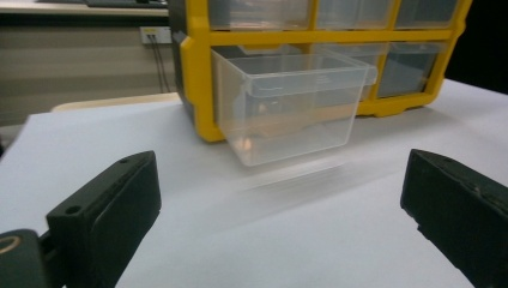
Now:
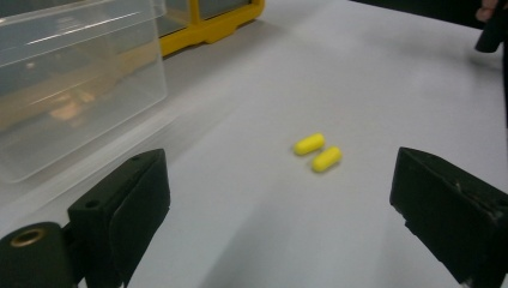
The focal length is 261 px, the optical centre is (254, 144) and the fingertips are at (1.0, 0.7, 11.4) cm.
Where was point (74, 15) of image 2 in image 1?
[326, 75]
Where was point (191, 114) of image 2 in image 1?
[357, 164]
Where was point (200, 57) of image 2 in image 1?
[367, 125]
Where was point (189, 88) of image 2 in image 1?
[356, 146]
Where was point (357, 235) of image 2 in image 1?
out of view
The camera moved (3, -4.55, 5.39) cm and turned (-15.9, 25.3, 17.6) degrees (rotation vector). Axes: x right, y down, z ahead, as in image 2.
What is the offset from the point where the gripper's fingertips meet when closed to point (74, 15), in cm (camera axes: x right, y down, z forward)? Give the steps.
Match in image 1: (326, 75)
Lens distortion: small
Corrected for the turn = (326, 75) rotated by (15.9, -25.3, -17.6) degrees = (171, -13)
Shift in x = 171 - 74 = 97 px
Pixels from centre = 171 - 254 = -83 px
Depth = (focal length * move right - pixels from centre * move ahead) / shift = (261 * 3 - (-83) * 5.39) / 97 = (783 - (-447.37)) / 97 = 1230.37 / 97 = 12.7 cm
Right of the camera = (x - centre x) * depth / focal length = (74 - 254) * 12.7 / 261 = -8.8 cm
Down from the camera = (y - centre y) * depth / focal length = (15 - 144) * 12.7 / 261 = -6.3 cm
From the fingertips = (right, down, depth) - fingertips = (-8.8, -6.3, 12.7) - (1.0, 0.7, 11.4) = (-9.8, -7.0, 1.3) cm
Between the fingers? no
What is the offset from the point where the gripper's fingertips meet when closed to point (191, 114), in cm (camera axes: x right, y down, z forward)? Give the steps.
Match in image 1: (357, 164)
Lens distortion: small
Corrected for the turn = (357, 164) rotated by (15.9, -25.3, -17.6) degrees = (229, 78)
Shift in x = 229 - 191 = 38 px
Pixels from centre = 229 - 254 = -25 px
Depth = (focal length * move right - pixels from centre * move ahead) / shift = (261 * 3 - (-25) * 5.39) / 38 = (783 - (-134.75)) / 38 = 917.75 / 38 = 24.2 cm
Right of the camera = (x - centre x) * depth / focal length = (191 - 254) * 24.2 / 261 = -5.8 cm
Down from the camera = (y - centre y) * depth / focal length = (114 - 144) * 24.2 / 261 = -2.8 cm
From the fingertips = (right, down, depth) - fingertips = (-5.8, -2.8, 24.2) - (1.0, 0.7, 11.4) = (-6.8, -3.5, 12.8) cm
Between the fingers? no
